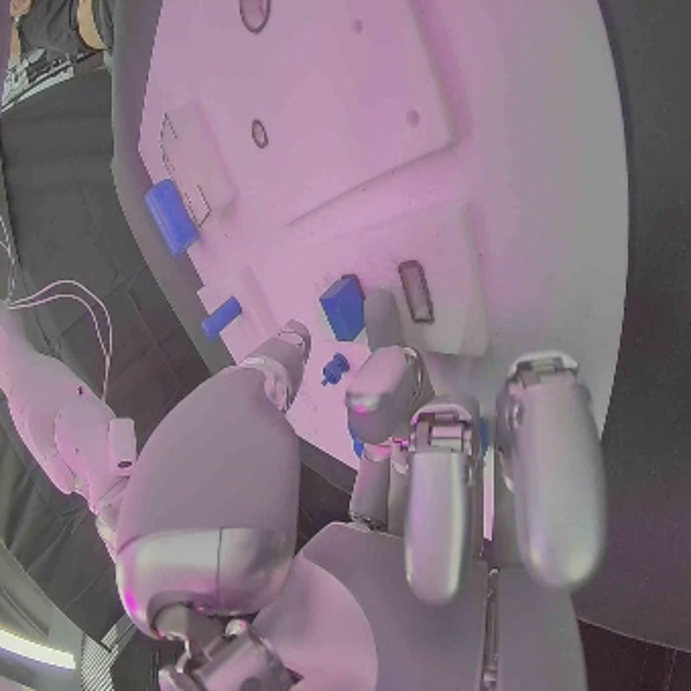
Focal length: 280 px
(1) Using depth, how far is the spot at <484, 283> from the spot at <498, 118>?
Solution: 4.7 cm.
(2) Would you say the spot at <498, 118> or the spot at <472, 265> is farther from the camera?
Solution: The spot at <472, 265>.
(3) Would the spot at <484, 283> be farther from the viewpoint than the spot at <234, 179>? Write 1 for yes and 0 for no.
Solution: 0
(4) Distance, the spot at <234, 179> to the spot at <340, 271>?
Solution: 9.7 cm.
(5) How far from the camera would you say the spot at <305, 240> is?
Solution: 15.1 cm.
